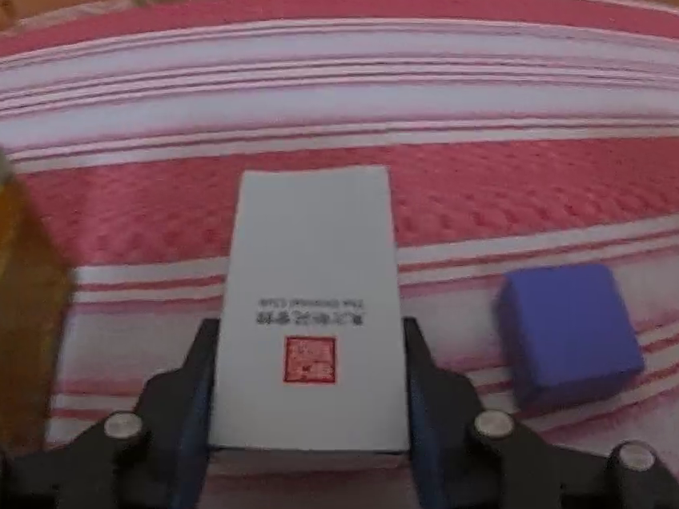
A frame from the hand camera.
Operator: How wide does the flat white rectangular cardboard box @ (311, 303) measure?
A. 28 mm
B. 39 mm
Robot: B
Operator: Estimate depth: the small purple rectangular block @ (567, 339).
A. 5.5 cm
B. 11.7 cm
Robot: B
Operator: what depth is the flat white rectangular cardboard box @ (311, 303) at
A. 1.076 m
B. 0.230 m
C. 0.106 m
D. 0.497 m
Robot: C
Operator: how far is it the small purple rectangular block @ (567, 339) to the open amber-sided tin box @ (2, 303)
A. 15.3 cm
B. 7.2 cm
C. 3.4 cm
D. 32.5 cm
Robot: A
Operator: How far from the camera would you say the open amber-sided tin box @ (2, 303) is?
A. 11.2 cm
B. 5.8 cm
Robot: A
